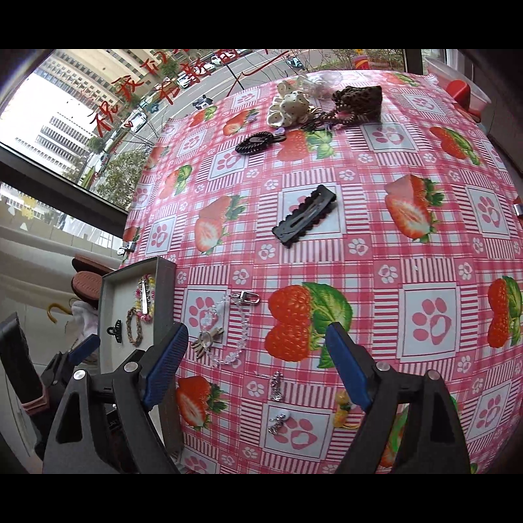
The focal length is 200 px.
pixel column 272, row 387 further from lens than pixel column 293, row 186 No.
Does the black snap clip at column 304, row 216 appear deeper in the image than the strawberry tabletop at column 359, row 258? Yes.
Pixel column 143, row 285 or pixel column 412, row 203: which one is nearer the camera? Pixel column 412, row 203.
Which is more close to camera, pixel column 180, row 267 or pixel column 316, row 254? Pixel column 316, row 254.
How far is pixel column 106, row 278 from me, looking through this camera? About 336 mm.
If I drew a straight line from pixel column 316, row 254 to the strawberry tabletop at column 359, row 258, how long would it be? About 46 mm.
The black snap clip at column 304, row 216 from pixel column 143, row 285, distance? About 262 mm.
